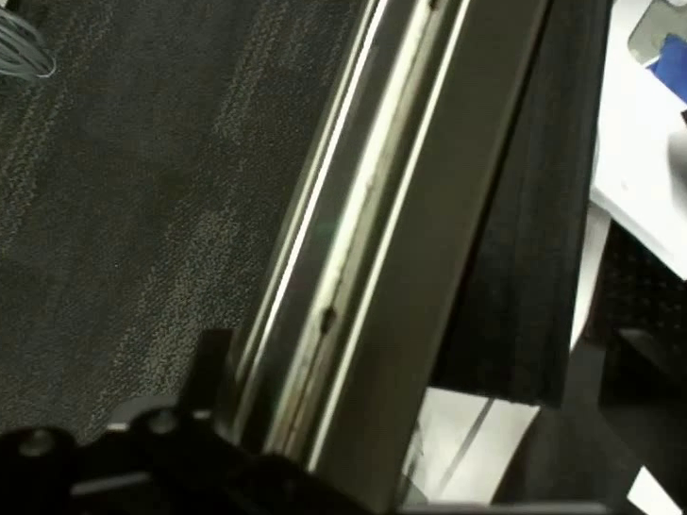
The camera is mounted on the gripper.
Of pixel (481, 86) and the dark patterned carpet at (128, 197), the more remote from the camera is the dark patterned carpet at (128, 197).
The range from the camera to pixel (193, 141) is 88.7 cm.
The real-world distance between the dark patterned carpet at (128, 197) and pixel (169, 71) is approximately 17.4 cm.
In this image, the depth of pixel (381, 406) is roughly 11.9 cm.
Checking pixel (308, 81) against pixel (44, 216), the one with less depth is pixel (44, 216).
